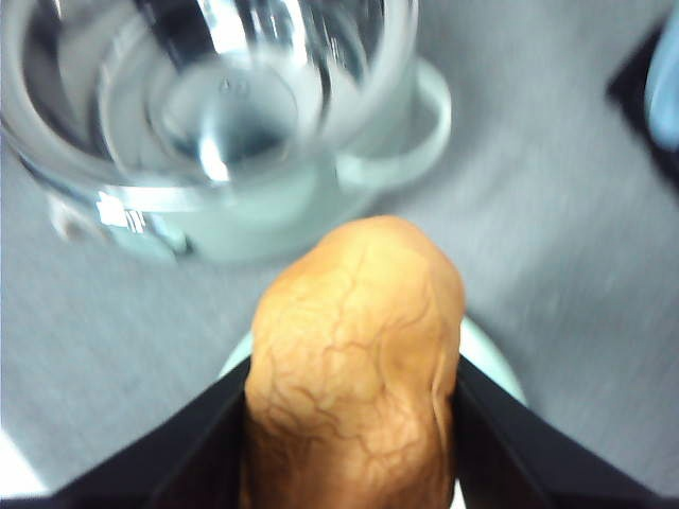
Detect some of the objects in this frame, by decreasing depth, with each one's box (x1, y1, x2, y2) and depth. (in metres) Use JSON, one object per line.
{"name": "metal bowl", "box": [2, 0, 418, 211], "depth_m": 0.349}
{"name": "light green plate", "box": [220, 317, 527, 509], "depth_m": 0.309}

